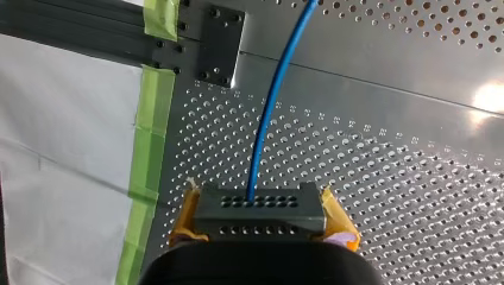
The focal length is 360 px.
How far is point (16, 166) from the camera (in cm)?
63.5
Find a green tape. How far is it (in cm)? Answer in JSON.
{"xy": [158, 78], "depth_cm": 51.5}
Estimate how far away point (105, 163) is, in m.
0.577
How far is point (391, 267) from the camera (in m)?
0.507
